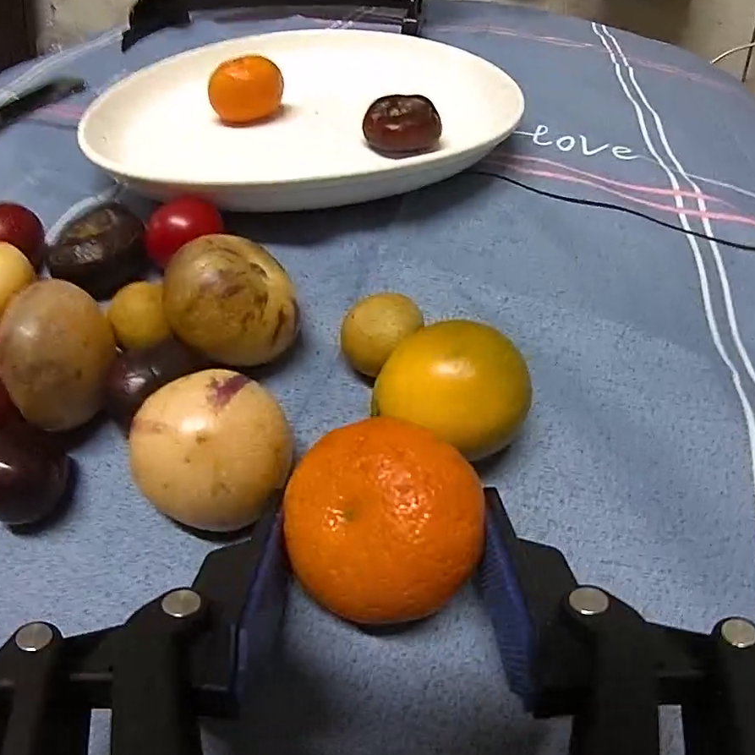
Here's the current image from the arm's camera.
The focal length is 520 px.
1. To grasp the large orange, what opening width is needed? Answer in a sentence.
Width-wise, the large orange comes in at 40 mm.
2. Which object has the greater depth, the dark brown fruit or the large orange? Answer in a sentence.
Of the dark brown fruit and the large orange, the more remote from the camera is the dark brown fruit.
